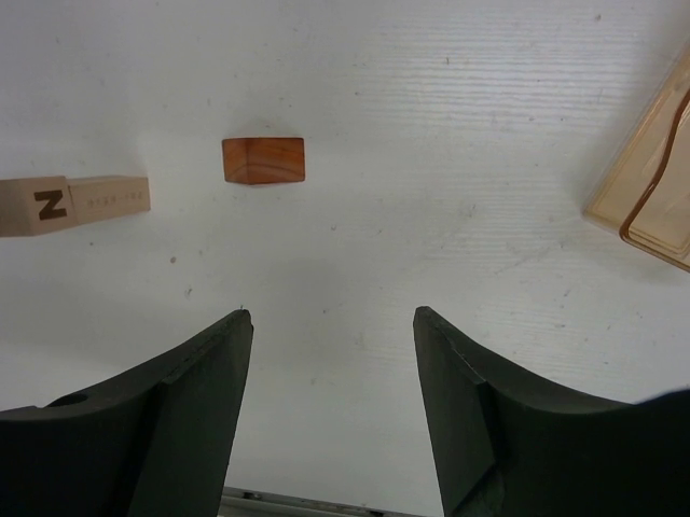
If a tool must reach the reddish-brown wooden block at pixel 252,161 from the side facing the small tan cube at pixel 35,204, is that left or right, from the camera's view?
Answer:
left
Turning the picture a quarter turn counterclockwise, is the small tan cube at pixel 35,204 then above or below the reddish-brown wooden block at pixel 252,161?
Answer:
below
